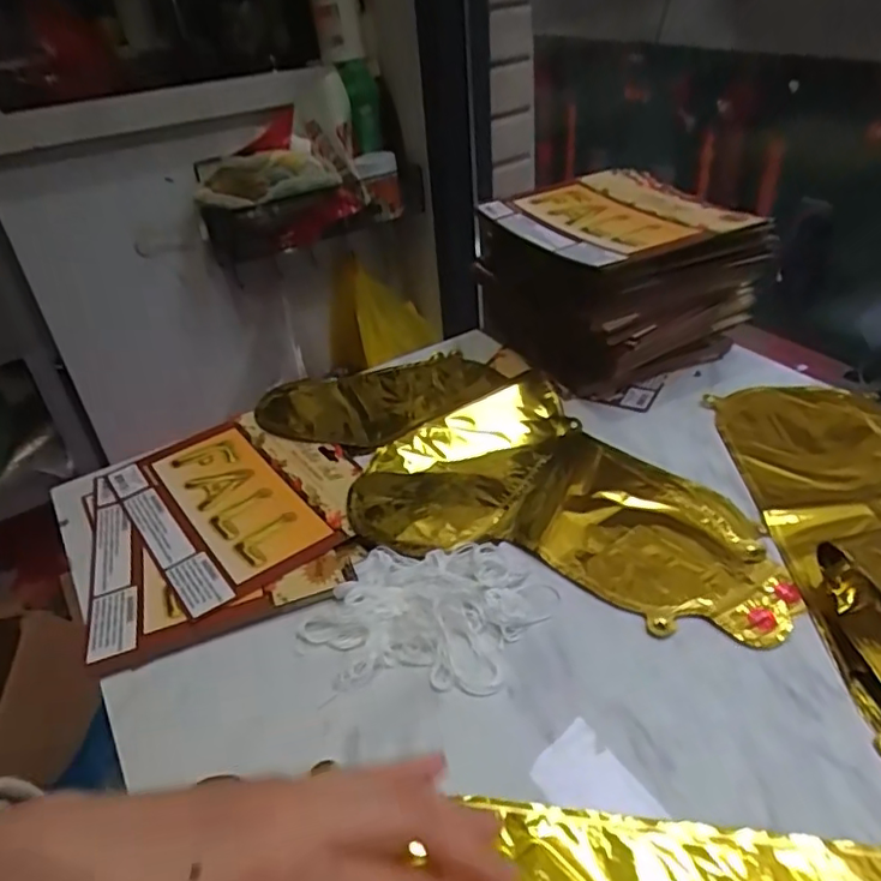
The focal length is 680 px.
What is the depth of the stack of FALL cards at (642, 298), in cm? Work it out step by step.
Edge pixels: (474, 264), (768, 262)
Actual span: about 27.3 cm
Span in pixels = sqrt((768 - 474)^2 + (264 - 262)^2) = 294 px
Distance from the camera = focal length * actual span / span in pixels = 680 * 27.3 / 294 = 63.1 cm
